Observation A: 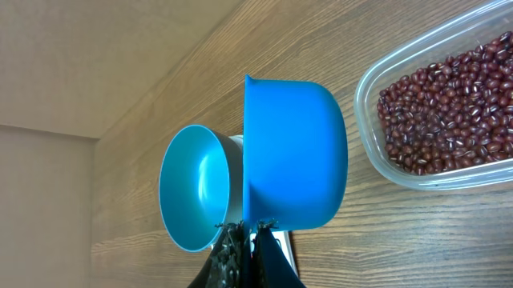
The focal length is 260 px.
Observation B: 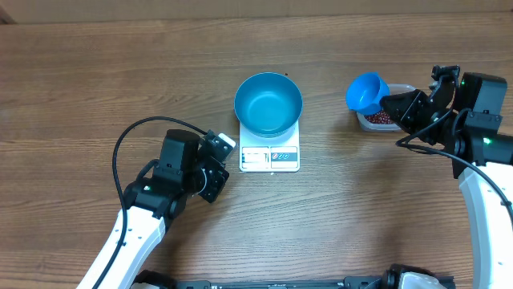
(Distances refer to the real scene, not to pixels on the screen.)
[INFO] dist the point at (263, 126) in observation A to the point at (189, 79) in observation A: 51 cm
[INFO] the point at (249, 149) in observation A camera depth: 10 cm
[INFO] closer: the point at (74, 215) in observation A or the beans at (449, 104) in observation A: the beans at (449, 104) in observation A
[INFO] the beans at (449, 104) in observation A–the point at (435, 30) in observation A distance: 6 cm
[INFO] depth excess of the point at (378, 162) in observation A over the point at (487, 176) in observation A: 4 cm
